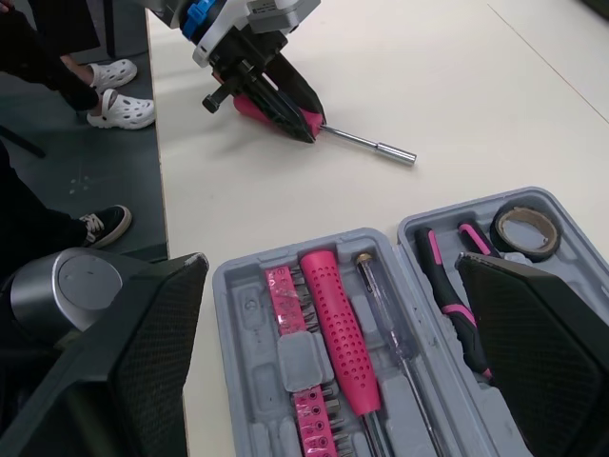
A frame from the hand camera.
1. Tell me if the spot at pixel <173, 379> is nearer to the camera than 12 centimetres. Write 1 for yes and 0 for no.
1
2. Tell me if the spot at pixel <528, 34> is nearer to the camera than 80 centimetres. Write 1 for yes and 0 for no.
1
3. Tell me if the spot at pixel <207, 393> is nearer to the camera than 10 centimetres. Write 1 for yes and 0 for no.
0
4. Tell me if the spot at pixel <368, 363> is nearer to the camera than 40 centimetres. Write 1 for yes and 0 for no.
1
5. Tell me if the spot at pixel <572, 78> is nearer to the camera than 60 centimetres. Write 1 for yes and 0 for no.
1
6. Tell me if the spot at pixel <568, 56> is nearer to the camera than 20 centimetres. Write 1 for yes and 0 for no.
0
